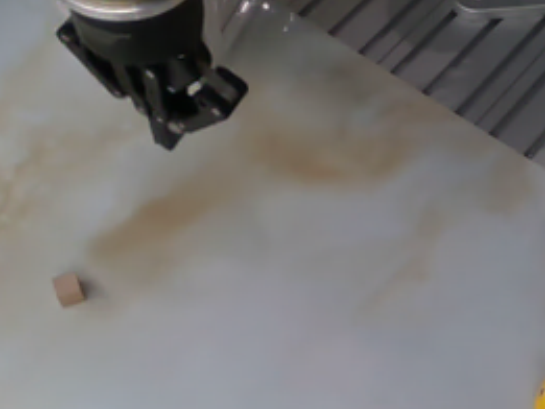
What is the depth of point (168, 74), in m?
0.572
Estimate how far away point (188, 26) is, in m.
0.534
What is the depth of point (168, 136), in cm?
64.5
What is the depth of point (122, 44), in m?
0.523
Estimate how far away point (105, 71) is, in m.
0.612
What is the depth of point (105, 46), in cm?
52.8
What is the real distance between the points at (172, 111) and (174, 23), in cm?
10.2
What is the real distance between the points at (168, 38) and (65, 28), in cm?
10.3
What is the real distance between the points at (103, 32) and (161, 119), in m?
0.112
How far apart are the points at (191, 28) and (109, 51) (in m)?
0.046
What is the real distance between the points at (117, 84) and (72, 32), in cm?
4.3
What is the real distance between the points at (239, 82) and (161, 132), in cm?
9.2
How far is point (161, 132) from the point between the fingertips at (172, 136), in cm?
2.4
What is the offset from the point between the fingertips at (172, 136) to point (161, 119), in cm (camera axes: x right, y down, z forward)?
0.1, -0.7, -4.3
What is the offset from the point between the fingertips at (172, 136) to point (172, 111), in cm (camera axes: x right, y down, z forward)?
0.9, -1.1, -5.2
